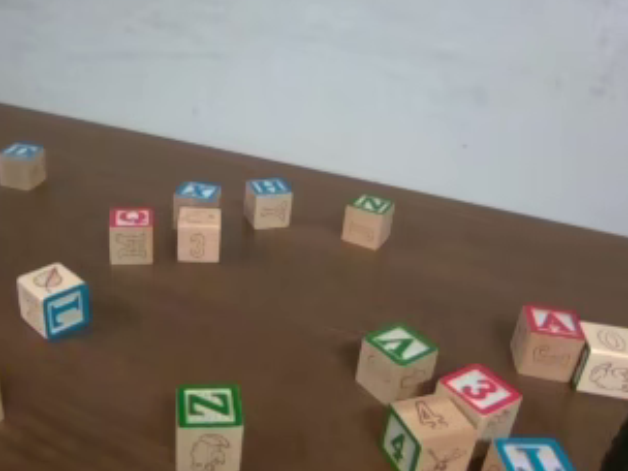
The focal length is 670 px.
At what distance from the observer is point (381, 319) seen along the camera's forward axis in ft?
1.471

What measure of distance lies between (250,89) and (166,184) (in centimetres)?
13.0

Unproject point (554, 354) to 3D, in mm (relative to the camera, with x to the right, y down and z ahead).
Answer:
(137, 69, 409)

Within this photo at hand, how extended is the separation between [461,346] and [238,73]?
347 millimetres

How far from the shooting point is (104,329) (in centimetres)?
40.0

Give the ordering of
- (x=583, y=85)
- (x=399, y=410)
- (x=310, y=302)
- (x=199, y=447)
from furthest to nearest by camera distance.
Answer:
(x=583, y=85) > (x=310, y=302) > (x=399, y=410) > (x=199, y=447)

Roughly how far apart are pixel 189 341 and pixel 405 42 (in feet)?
1.090

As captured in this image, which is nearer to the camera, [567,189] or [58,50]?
[567,189]

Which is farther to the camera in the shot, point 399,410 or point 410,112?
point 410,112

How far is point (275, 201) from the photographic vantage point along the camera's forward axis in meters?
0.532

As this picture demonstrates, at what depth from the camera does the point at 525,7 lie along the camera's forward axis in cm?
55.2

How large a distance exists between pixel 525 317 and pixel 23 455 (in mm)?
291

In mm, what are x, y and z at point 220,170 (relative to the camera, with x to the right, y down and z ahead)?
(-91, -62, 632)

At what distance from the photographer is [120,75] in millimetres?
680

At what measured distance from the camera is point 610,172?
586 mm

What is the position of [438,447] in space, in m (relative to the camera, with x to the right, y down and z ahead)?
(0.056, 0.097, 0.317)

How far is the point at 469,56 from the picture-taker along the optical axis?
1.900 feet

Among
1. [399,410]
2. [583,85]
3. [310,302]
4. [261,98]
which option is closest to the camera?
[399,410]

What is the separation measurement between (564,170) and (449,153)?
0.309ft

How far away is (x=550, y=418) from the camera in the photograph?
387 mm

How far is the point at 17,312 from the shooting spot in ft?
1.322

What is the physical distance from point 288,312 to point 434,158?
0.250 metres
